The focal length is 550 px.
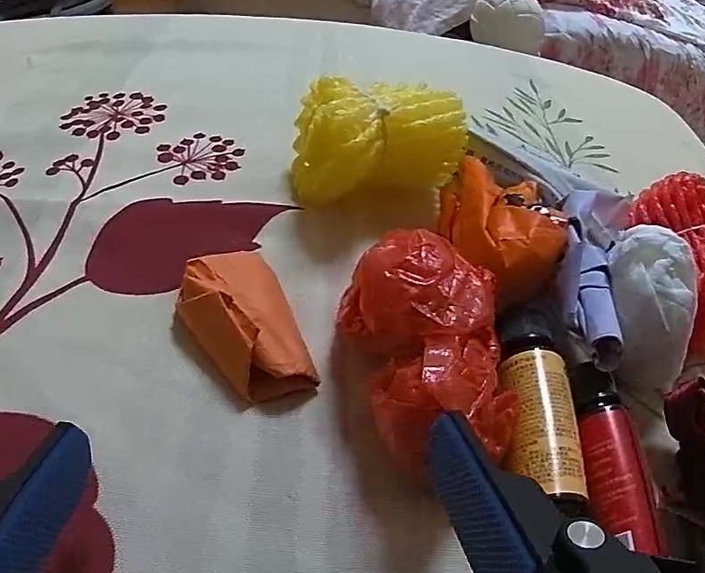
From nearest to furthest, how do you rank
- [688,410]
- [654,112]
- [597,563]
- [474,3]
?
[597,563], [688,410], [654,112], [474,3]

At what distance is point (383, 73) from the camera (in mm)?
327

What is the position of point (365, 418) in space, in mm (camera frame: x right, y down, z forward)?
(5, 39, 158)

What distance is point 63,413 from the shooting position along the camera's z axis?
0.138 meters

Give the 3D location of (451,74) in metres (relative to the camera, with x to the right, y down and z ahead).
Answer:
(0.071, -0.142, 0.347)

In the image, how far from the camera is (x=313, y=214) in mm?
218

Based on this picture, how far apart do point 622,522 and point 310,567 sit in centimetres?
8.6

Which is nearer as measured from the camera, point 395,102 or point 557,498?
point 557,498

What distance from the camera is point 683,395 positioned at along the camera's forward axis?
0.153m

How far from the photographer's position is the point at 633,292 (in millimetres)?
159

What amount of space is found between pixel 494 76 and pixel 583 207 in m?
0.215

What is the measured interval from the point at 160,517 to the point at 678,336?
0.170 meters

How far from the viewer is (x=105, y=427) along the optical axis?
139 mm

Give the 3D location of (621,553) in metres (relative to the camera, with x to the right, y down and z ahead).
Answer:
(0.046, 0.042, 0.073)

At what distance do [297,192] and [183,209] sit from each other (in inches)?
1.86

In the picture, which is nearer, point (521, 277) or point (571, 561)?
point (571, 561)

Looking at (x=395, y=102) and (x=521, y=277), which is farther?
(x=395, y=102)

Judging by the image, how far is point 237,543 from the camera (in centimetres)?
12.4

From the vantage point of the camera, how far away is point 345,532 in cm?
13.2

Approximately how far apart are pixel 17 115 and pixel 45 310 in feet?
0.492

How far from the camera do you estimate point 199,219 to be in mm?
204

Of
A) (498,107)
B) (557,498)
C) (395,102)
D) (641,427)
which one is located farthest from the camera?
(498,107)
